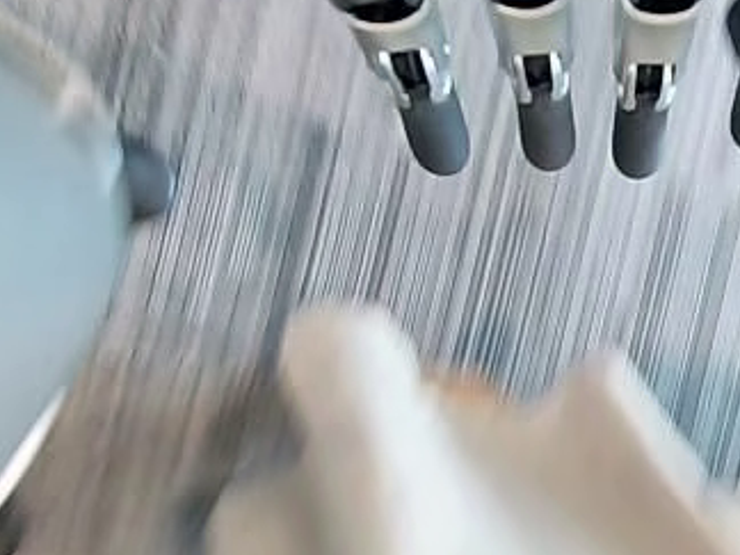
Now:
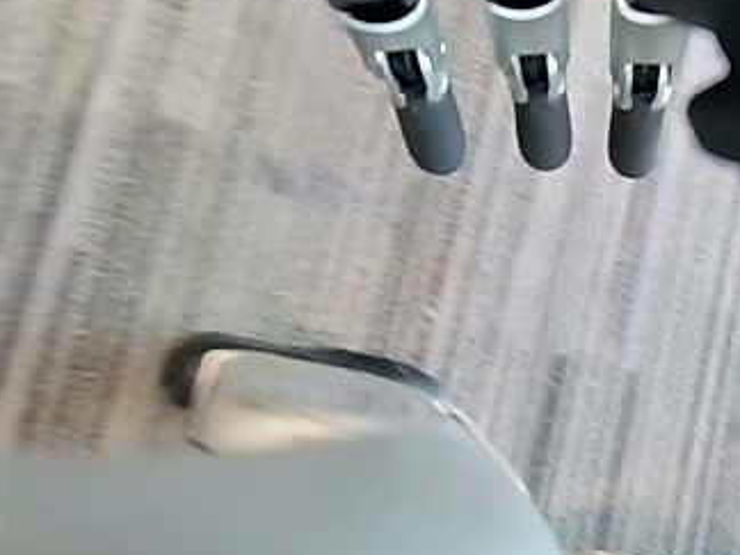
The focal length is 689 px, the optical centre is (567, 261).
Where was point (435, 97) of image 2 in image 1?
on the gripper
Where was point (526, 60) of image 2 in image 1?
on the gripper
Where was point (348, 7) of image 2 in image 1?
on the gripper
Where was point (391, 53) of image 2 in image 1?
on the gripper
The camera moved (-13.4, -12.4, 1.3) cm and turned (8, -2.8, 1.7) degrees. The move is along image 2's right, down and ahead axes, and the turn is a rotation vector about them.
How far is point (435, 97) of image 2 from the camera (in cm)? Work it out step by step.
Same point in image 1: it moves with the camera, so can't triangulate
Depth by eye ≈ 16.7 cm
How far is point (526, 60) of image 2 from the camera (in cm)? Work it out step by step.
Same point in image 1: it moves with the camera, so can't triangulate
Depth by eye ≈ 16.5 cm
